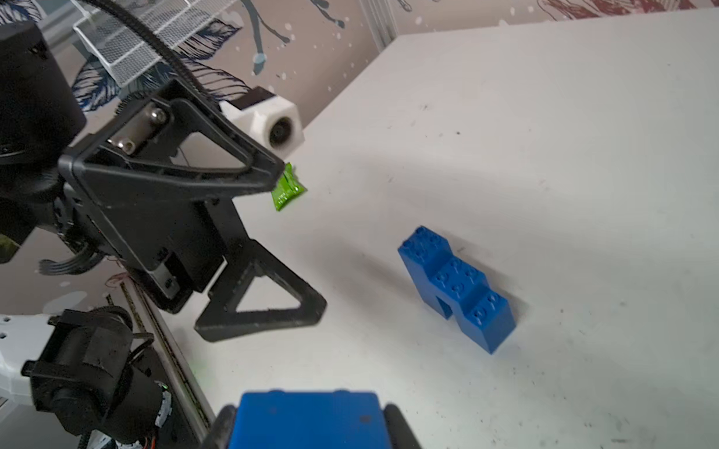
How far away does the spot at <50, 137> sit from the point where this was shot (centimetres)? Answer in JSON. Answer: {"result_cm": 19.7}
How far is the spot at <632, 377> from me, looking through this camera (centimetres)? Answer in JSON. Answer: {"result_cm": 30.4}
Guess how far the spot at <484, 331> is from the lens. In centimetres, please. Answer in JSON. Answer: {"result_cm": 32.9}
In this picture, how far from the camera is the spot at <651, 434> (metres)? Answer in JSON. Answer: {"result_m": 0.281}
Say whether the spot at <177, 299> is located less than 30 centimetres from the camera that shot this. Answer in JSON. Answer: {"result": true}
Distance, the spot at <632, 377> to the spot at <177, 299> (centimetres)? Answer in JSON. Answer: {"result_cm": 31.1}
